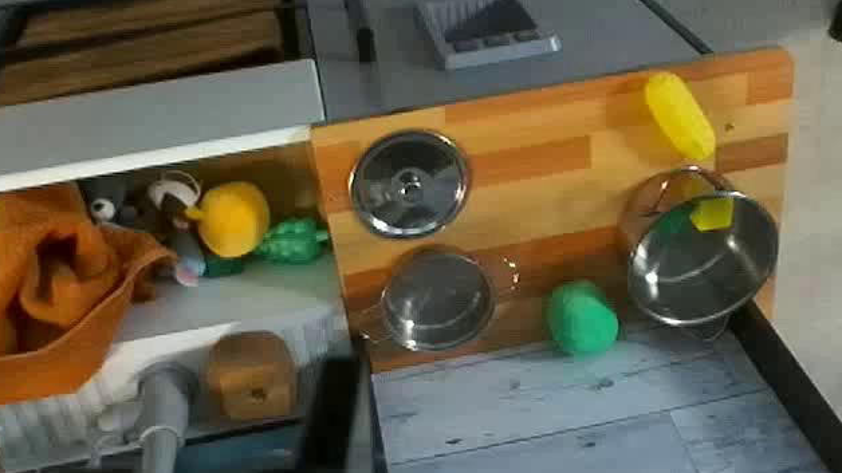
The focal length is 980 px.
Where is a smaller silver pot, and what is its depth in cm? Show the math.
Pixel: (700, 271)
Endpoints: (627, 254), (776, 234)
Size in pixels = √((776 - 627)² + (254 - 234)²) = 150 px
Actual size ≈ 12.1 cm
Depth = focal length × actual size / size in pixels = 980 × 12.1 / 150 = 79.1 cm
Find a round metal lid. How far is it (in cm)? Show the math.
Pixel: (408, 184)
Endpoints: (349, 184), (468, 184)
Size in pixels = 468 - 349 = 119 px
Actual size ≈ 9.5 cm
Depth = focal length × actual size / size in pixels = 980 × 9.5 / 119 = 78.2 cm
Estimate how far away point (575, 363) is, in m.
0.873
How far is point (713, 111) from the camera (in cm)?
79.3
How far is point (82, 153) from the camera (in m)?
0.787
